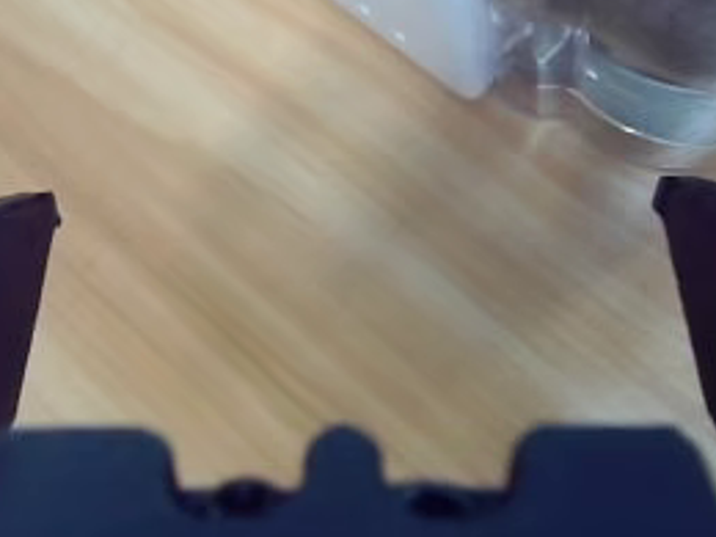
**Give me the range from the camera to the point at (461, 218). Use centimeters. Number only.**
21.9

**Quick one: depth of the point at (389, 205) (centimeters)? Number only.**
22.3

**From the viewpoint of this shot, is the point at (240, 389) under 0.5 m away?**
Yes.

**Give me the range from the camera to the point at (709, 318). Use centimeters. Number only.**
10.9

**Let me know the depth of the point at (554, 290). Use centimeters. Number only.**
21.3

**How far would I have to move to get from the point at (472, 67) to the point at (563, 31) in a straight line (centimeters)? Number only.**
4.3

